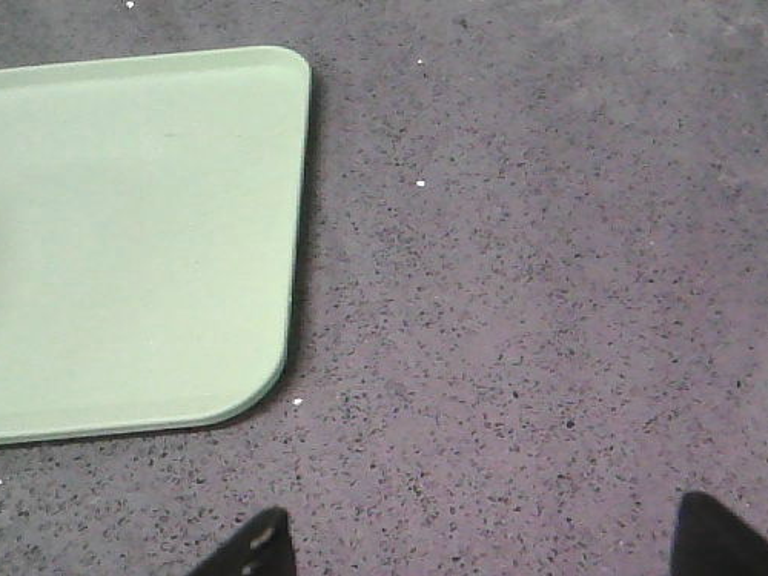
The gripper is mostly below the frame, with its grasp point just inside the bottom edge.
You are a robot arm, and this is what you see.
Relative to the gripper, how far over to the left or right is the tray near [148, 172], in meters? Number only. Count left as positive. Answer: 0.188
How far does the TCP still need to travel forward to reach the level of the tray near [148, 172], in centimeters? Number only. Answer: 32.8
